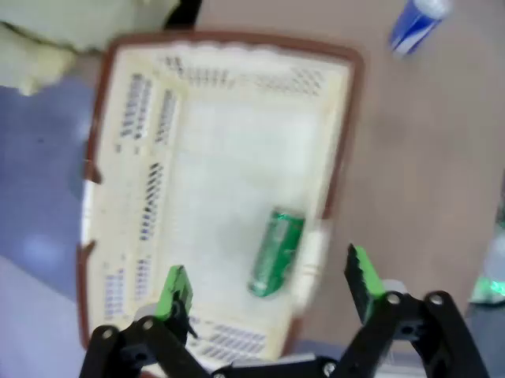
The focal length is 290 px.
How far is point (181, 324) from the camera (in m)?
0.111
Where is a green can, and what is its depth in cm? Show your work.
Position in the image: (276, 252)
Edges: (259, 249), (295, 260)
Span in the image = √((295 − 259)² + (260 − 249)²) = 38 px
Physical span ≈ 5.6 cm
Depth = focal length × physical span / span in the image = 290 × 5.6 / 38 = 42.7 cm
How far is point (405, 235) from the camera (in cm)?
40.8
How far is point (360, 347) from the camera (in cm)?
7.4
